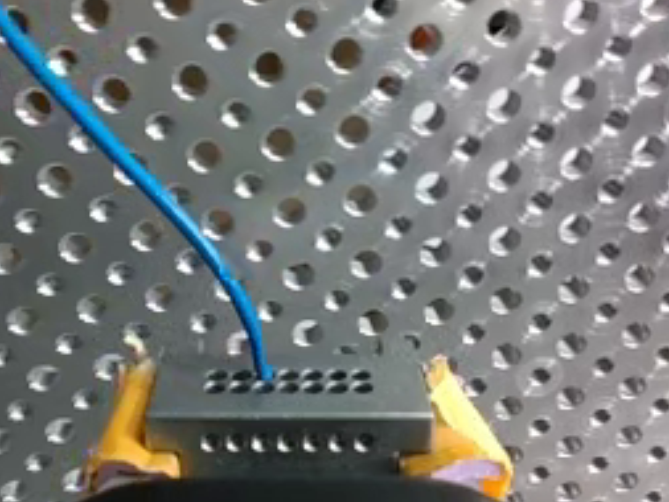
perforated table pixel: (572, 141)
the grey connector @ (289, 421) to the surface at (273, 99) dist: 4 inches
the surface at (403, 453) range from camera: 5 inches
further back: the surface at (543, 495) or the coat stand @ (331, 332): coat stand not found
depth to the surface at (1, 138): 8 inches
